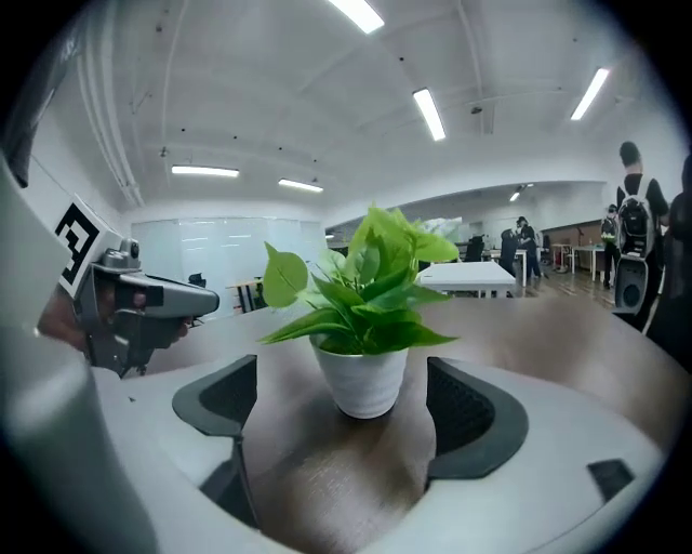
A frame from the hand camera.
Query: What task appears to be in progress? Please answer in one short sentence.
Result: The gripper appears to be positioned to grasp the potted plant on the table.
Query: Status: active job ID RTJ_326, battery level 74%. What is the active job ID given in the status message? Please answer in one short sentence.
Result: The active job ID is RTJ_326.
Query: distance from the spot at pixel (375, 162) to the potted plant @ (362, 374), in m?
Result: About 4.64m apart.
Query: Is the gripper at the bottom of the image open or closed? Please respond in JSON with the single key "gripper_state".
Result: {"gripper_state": "open"}
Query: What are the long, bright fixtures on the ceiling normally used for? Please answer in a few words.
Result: Lighting the room
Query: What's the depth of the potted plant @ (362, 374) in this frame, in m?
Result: Roughly 0.15m.
